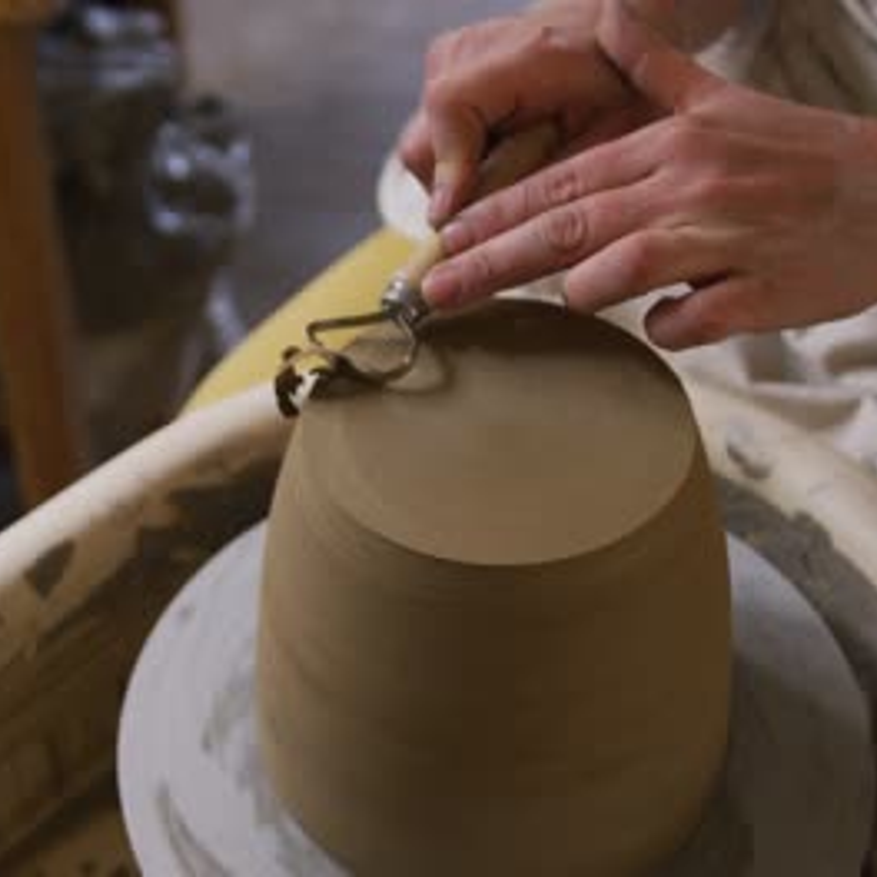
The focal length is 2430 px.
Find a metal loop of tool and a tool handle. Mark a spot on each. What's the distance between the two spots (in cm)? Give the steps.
Metal loop of tool: pixel (343, 363), depth ≈ 84.7 cm
Tool handle: pixel (489, 184), depth ≈ 92.8 cm
Offset across the image ≈ 9.0 cm
Depth offset = 92.8 − 84.7 = 8.1 cm
Total distance = √(offset across the image² + depth offset²) = √(9.0² + 8.1²) = 12.1 cm
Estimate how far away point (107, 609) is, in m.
1.019
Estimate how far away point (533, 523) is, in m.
0.804
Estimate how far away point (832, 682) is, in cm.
93.2
